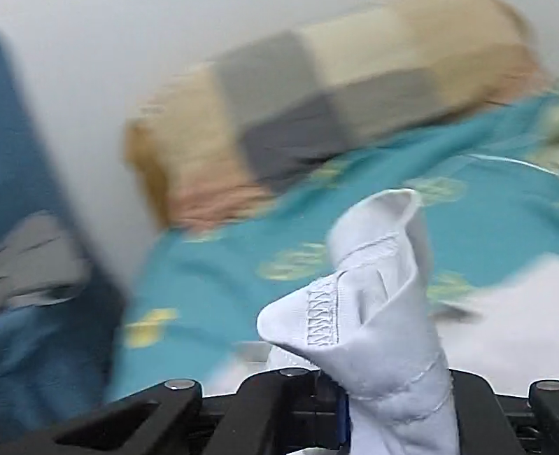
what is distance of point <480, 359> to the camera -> approx. 287 millimeters
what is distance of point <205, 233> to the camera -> approx. 753 millimeters
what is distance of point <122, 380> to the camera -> approx. 515 millimeters
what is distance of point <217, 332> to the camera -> approx. 505 millimeters
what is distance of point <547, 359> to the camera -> approx. 269 millimeters
